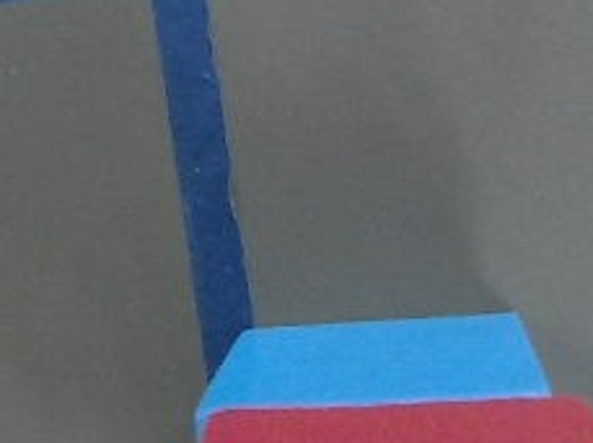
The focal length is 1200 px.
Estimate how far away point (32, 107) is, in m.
0.221
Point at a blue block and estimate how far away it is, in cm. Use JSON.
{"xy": [332, 371], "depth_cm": 18.5}
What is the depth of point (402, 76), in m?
0.216
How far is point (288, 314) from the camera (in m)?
0.219
